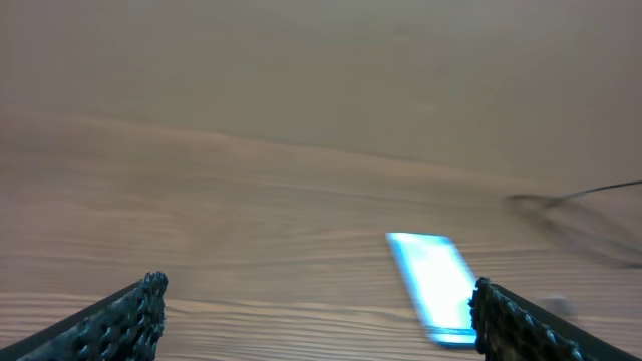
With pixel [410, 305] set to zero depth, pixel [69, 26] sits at 16.0 centimeters.
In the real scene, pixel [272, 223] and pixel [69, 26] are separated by 43.8 centimeters, point to point.
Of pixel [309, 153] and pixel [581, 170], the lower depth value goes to pixel [309, 153].
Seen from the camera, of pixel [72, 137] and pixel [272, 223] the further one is pixel [72, 137].
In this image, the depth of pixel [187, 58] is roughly 52.8 centimeters.
